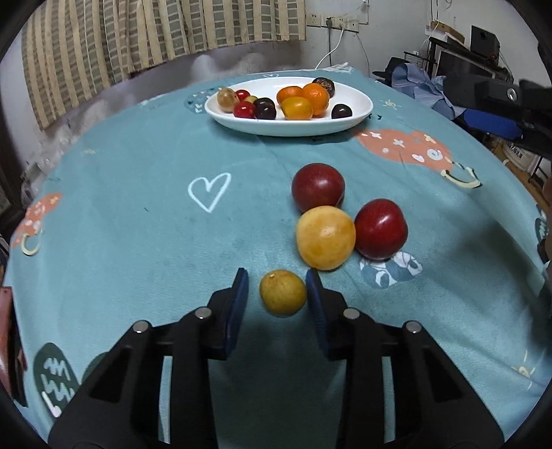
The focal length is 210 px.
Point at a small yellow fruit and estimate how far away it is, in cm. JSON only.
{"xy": [282, 290], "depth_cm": 10.6}
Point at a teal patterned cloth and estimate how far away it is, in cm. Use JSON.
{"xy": [146, 220], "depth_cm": 16.6}
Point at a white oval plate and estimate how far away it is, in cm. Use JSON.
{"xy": [261, 88], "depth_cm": 35.3}
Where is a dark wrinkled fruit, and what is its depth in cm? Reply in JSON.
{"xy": [326, 83], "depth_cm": 32.2}
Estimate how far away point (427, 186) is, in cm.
17.5
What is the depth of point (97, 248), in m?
0.146
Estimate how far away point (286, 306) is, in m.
0.105
